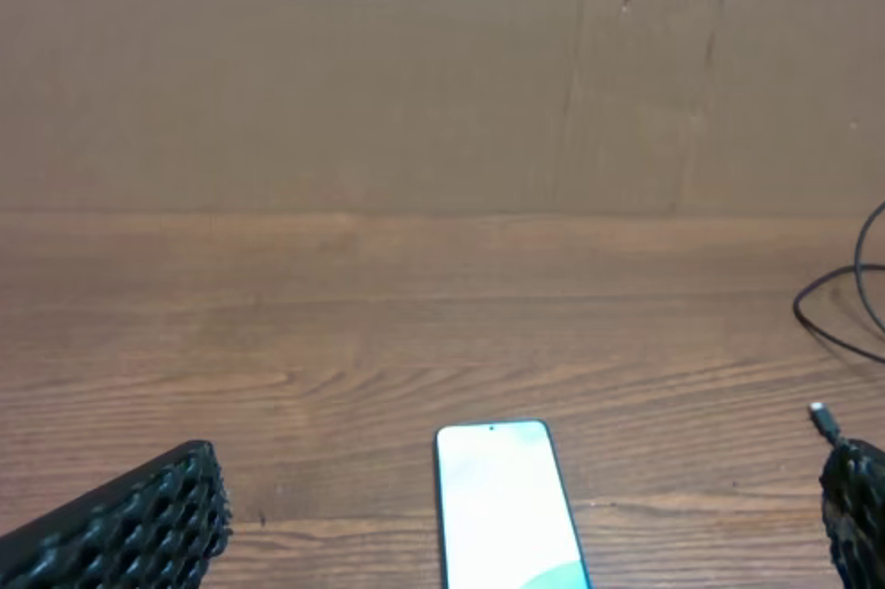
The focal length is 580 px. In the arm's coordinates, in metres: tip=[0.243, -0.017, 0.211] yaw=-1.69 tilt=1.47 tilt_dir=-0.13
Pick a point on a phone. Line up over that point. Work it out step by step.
Phone: pixel (504, 509)
Going straight down, the gripper lands: below the image
Offset right in the image ≈ 0.020 m
Offset up in the image ≈ 0.149 m
Image right, in the arm's axes = (cos(yaw), sin(yaw)) = (cos(-1.69), sin(-1.69)) = (-0.119, -0.993)
Image up, in the arm's axes = (-sin(yaw), cos(yaw)) = (0.993, -0.119)
Move = offset right × image right + offset up × image up = 0.020 × (-0.119, -0.993) + 0.149 × (0.993, -0.119) = (0.146, -0.038) m
Target = tip + move = (0.243, -0.017) + (0.146, -0.038) = (0.389, -0.055) m
Distance to move = √(0.146² + (-0.038)²) = 0.151 m
Lined up to begin with (within 0.02 m)? 0.151 ≥ 0.02, so no
